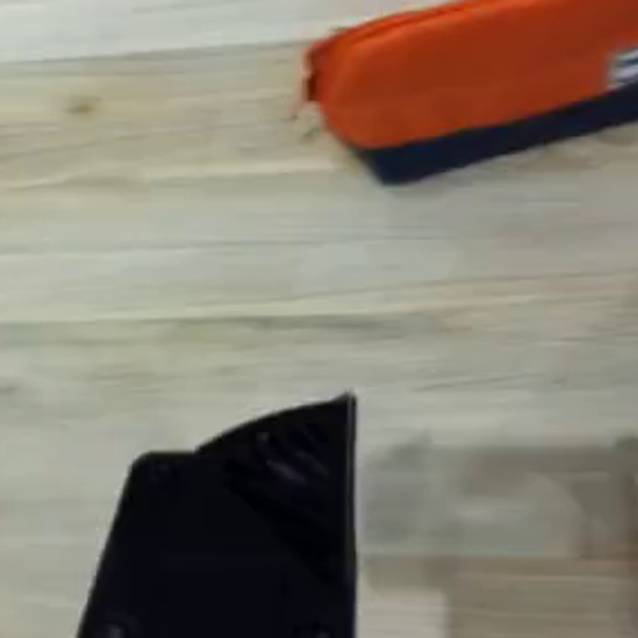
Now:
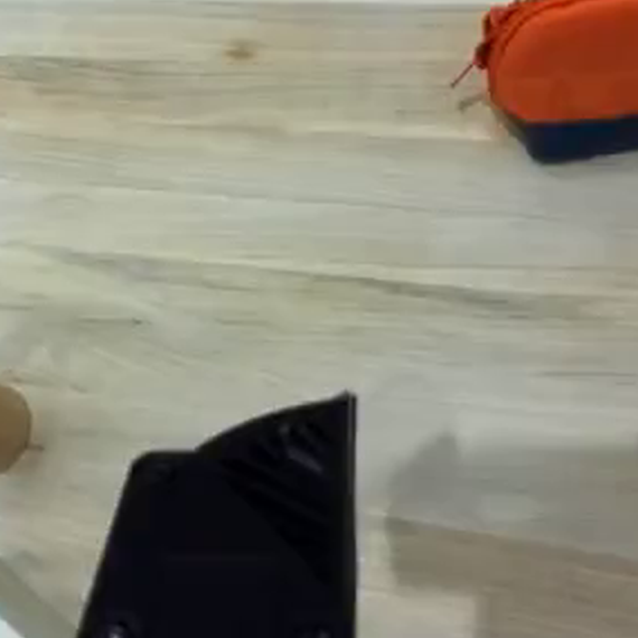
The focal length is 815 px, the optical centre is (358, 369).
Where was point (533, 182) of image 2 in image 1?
[381, 204]
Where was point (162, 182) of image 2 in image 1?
[18, 245]
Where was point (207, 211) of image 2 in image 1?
[67, 269]
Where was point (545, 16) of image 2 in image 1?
[362, 46]
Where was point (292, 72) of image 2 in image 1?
[137, 121]
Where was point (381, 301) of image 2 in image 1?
[251, 337]
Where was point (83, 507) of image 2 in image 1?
out of view
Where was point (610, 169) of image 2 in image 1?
[453, 183]
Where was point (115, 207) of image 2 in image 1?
out of view
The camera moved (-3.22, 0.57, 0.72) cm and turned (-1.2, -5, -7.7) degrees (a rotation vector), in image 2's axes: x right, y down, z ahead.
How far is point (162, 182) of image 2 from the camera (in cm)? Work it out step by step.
Same point in image 1: (18, 245)
Lens distortion: small
With the camera's turn undone = (18, 245) rotated by (1.2, 5, 7.7) degrees = (117, 193)
Shift in x = 117 − 162 = -45 px
Pixels from centre = 117 − 358 = -241 px
Depth = (focal length × move right − pixels from centre × move ahead) / shift = (815 × (-3.22) − (-241) × 0.72) / (-45) = (-2624.3 − (-173.52)) / (-45) = -2450.78 / (-45) = 54.5 cm
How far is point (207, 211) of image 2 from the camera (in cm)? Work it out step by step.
Same point in image 1: (67, 269)
Lens distortion: small
With the camera's turn undone = (67, 269) rotated by (1.2, 5, 7.7) degrees = (161, 222)
Shift in x = 161 − 207 = -46 px
Pixels from centre = 161 − 358 = -197 px
Depth = (focal length × move right − pixels from centre × move ahead) / shift = (815 × (-3.22) − (-197) × 0.72) / (-46) = (-2624.3 − (-141.84)) / (-46) = -2482.46 / (-46) = 54.0 cm
